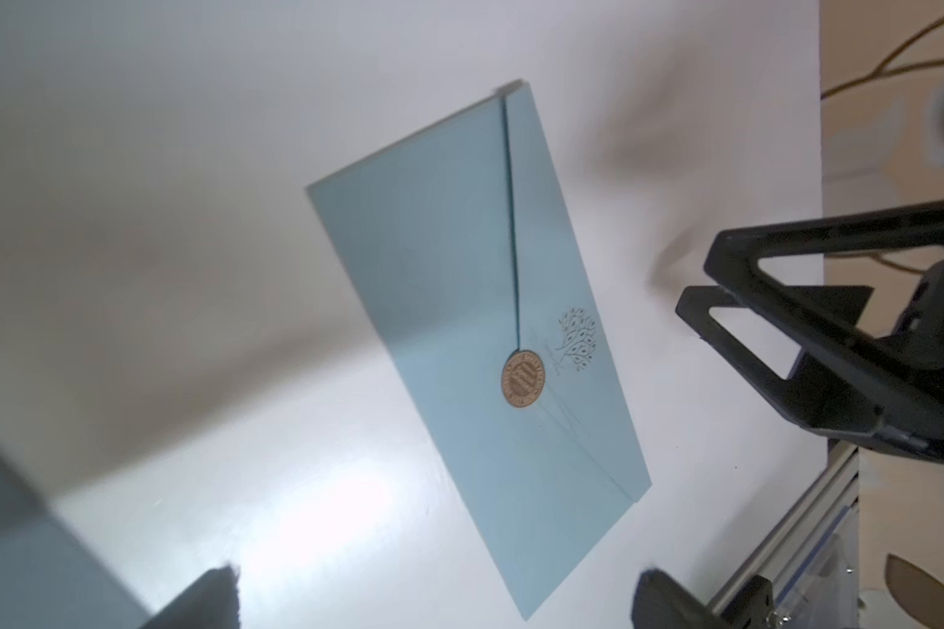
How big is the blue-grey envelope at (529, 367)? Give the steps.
True span ≈ 22.1 cm
Opposite edges: (416, 134), (608, 528)
Span in pixels = √((608 - 416)² + (528 - 134)²) = 438 px
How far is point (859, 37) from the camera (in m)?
0.35
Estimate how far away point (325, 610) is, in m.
0.16
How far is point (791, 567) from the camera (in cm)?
37.9
